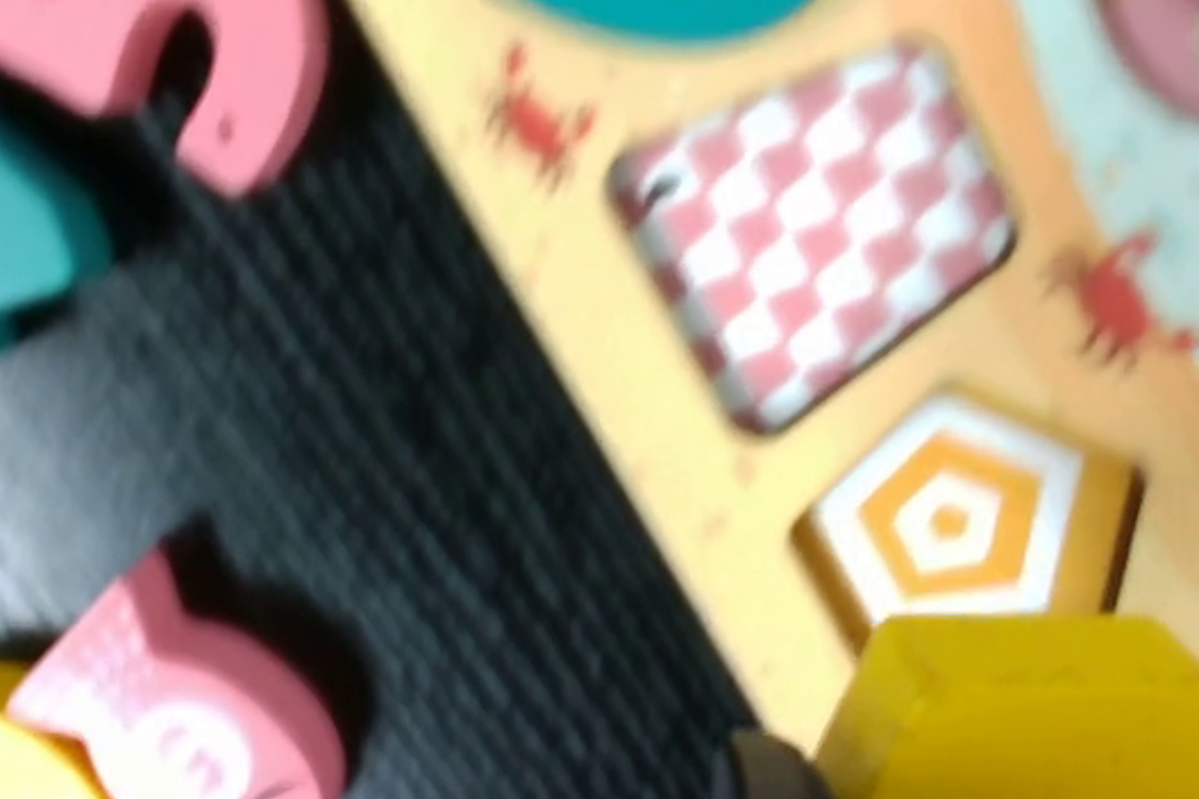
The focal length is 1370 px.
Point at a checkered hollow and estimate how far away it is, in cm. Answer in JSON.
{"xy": [823, 214], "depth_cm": 14.2}
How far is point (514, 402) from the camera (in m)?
0.156
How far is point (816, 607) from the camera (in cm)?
15.4
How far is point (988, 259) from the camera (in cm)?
14.0
